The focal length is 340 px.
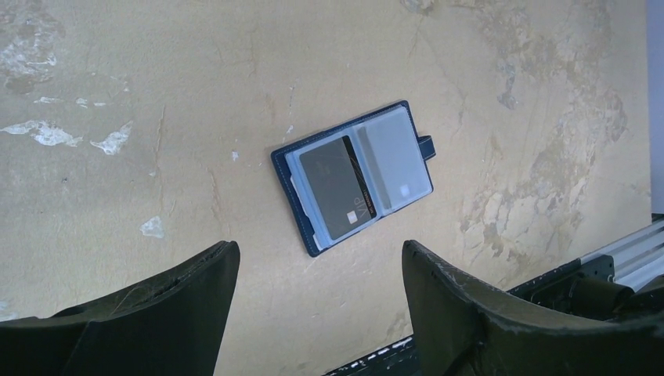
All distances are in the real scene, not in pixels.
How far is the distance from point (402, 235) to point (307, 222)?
0.12 metres

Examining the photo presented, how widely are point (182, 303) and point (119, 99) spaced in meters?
0.22

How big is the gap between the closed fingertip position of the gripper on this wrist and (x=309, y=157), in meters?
0.16

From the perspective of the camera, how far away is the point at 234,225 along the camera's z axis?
0.937ft

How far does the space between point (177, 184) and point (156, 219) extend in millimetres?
31

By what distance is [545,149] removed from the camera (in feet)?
1.50

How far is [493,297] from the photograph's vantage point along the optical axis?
3.31 inches

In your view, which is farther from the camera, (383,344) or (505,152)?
(505,152)

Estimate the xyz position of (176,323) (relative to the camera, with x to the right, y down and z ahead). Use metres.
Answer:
(-0.042, 0.035, 0.088)

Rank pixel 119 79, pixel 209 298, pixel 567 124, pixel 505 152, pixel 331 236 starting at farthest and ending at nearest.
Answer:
pixel 567 124
pixel 505 152
pixel 331 236
pixel 119 79
pixel 209 298

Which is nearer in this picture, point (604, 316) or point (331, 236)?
point (331, 236)

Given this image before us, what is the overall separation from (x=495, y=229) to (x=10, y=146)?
1.542 feet

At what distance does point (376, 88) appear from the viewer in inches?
13.29

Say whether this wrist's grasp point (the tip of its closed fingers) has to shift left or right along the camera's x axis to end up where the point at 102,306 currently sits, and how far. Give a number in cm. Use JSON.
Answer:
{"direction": "left", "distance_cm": 4.5}

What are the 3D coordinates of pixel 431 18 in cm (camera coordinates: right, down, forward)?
(10.3, -18.7, 36.2)

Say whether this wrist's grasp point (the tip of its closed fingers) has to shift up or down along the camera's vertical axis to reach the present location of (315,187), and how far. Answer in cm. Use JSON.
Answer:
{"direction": "up", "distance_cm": 2.8}

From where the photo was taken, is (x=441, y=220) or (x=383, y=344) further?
(x=441, y=220)

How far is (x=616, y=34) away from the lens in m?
0.52

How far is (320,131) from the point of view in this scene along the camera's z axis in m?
0.31

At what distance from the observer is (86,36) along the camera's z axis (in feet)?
0.77

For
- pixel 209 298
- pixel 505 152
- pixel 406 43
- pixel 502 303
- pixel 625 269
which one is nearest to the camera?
pixel 502 303

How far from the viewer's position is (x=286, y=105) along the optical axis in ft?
0.98

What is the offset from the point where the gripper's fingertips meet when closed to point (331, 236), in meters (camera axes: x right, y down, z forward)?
(0.003, 0.017, 0.164)

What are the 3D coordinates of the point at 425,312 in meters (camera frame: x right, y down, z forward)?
(0.029, 0.039, 0.110)

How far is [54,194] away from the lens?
232 mm

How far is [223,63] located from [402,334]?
0.32 m

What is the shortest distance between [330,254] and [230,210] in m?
0.10
